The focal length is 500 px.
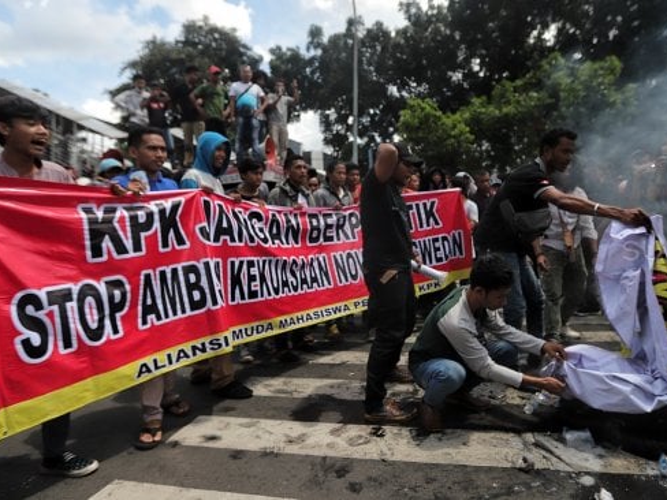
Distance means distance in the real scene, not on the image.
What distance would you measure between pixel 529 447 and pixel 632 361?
0.80 m

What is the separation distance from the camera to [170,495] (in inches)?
102

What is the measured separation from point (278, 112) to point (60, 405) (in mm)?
8638

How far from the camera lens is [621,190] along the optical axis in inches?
271

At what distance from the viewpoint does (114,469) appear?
115 inches

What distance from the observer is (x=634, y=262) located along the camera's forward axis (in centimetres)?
289

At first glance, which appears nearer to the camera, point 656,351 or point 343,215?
point 656,351

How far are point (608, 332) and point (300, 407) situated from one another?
3.57 m

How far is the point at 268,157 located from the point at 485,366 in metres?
7.62

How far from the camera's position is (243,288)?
415cm

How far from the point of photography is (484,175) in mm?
7215

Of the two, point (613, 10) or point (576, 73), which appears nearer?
point (576, 73)

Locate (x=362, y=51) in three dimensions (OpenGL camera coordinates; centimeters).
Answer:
(186, 1236, -3082)

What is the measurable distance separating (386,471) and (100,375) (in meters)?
1.73

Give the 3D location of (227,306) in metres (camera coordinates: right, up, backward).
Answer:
(-0.82, -0.44, -3.94)

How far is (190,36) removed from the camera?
119 ft

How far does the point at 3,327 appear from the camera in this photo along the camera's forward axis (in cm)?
258

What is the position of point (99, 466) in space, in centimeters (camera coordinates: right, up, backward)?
(-135, -125, -296)

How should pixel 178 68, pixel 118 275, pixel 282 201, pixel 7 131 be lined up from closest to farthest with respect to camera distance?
pixel 7 131 → pixel 118 275 → pixel 282 201 → pixel 178 68

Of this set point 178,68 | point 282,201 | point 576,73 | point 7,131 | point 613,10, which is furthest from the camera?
point 178,68

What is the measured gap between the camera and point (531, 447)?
277 cm

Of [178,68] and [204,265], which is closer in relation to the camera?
[204,265]

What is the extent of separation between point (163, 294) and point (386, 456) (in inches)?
70.2
